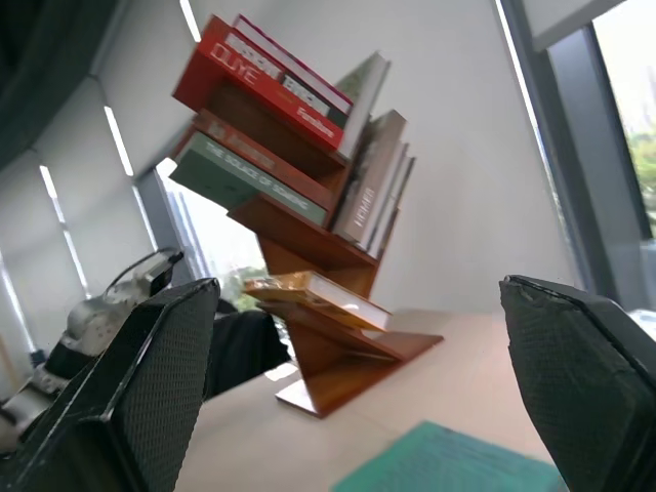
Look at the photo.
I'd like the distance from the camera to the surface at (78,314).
Close to 47.3 centimeters.
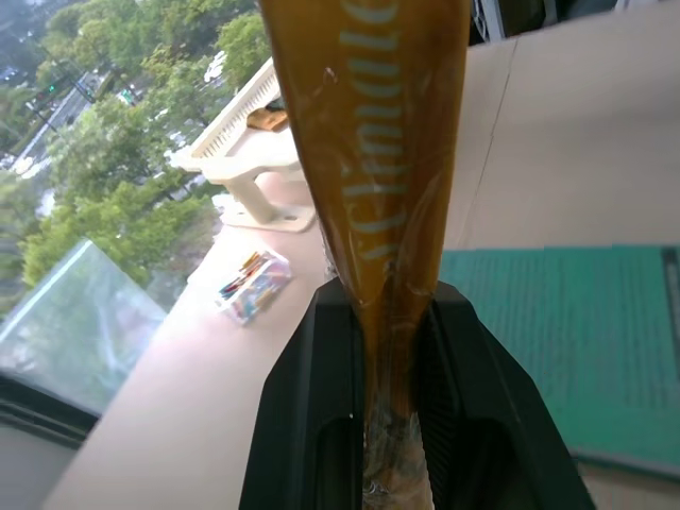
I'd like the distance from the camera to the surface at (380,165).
Close to 5.7 centimeters.
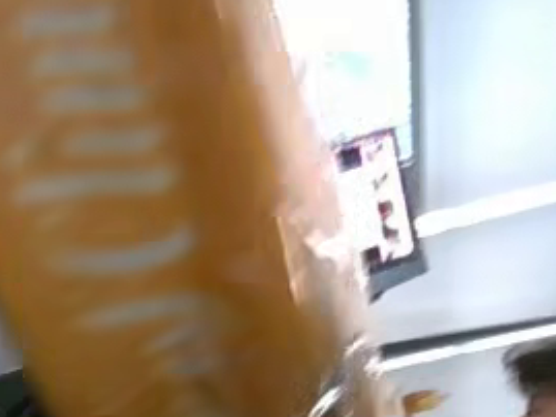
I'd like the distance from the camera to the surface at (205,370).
Close to 6.6 centimeters.
